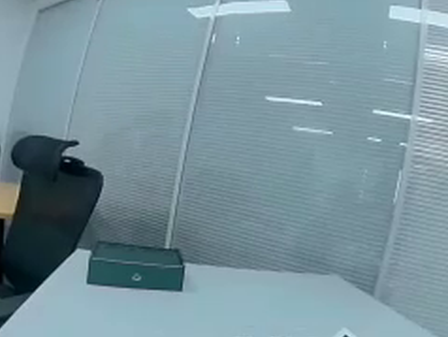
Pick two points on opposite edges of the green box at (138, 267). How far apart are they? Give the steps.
Physical span: about 23.6 cm
Endpoints: (88, 262), (184, 272)
Span in pixels = sqrt((184 - 88)^2 + (272 - 262)^2) = 97 px
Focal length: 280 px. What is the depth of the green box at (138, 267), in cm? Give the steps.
Depth = focal length * physical span / span in pixels = 280 * 23.6 / 97 = 68.1 cm
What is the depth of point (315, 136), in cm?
124.5
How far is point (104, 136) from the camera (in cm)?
166.5
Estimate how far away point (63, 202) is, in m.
0.894
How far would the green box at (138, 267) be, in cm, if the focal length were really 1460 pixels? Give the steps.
Depth = focal length * physical span / span in pixels = 1460 * 23.6 / 97 = 355.2 cm
